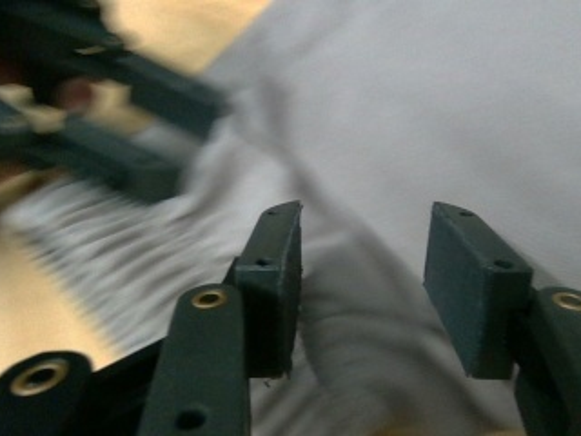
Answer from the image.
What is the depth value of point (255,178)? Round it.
Approx. 18cm.
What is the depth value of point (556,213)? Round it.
Approx. 12cm.
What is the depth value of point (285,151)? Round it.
Approx. 18cm.
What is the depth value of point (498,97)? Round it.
Approx. 15cm.
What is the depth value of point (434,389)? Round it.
Approx. 9cm.
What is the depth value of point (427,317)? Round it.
Approx. 10cm.
